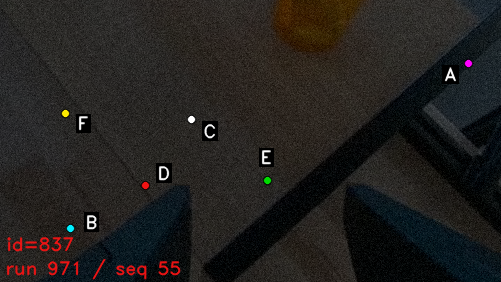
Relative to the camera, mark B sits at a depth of 12.7 inches.
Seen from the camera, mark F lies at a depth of 13.8 inches.
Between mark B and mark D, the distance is 6.3 inches.
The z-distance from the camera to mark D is 7.6 inches.
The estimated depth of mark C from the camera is 8.2 inches.
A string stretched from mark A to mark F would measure 11.2 inches.
